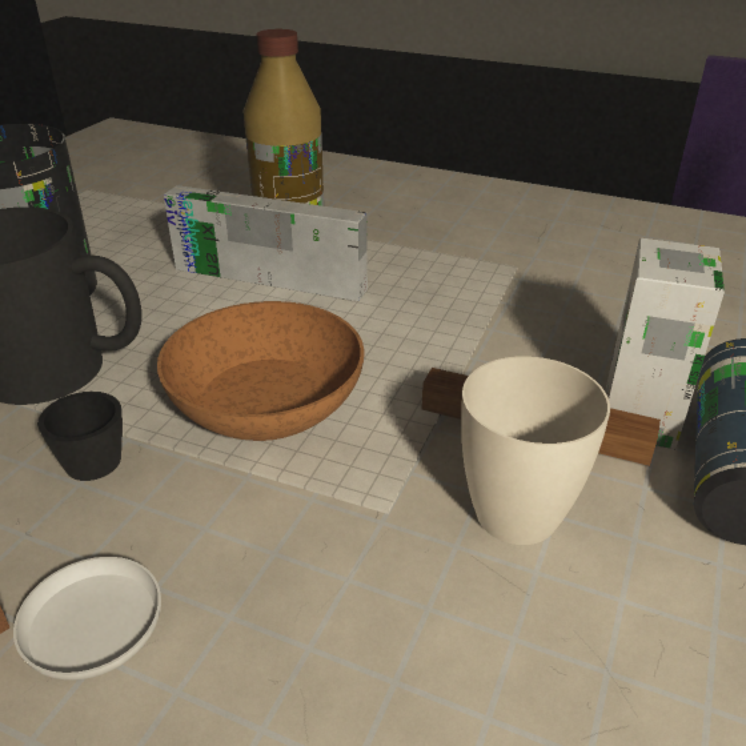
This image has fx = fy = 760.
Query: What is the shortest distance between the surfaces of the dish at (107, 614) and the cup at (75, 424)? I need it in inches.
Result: Approx. 2.7 in.
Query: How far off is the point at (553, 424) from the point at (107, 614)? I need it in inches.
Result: Approx. 9.8 in.
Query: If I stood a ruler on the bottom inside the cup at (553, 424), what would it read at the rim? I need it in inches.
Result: Approx. 2.9 in.
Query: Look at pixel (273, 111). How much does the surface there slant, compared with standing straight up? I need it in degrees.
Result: Approx. 25°.
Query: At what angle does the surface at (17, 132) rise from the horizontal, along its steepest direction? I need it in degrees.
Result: Approx. 90°.
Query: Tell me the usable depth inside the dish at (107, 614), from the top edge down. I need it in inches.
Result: Approx. 0.3 in.
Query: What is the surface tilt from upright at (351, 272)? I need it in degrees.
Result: Approx. 0°.
